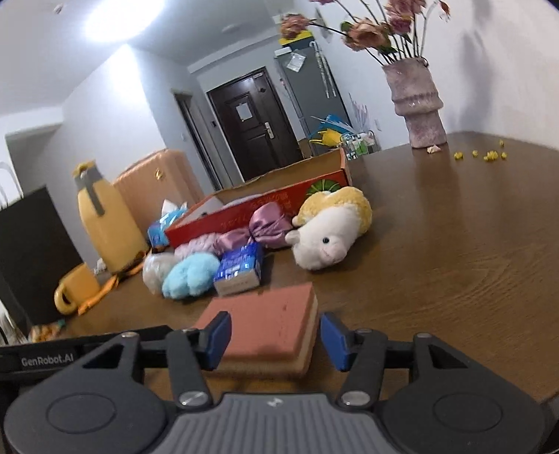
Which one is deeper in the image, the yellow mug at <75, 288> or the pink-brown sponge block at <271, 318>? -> yellow mug
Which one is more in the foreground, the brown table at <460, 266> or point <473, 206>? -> brown table at <460, 266>
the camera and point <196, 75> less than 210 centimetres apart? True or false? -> false
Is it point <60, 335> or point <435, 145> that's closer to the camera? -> point <60, 335>
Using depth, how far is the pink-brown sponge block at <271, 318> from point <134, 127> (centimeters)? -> 321.1
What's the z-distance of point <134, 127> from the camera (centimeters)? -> 267.2
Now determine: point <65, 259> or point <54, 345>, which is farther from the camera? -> point <65, 259>
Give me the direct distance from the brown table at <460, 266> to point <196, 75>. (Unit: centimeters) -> 523.4
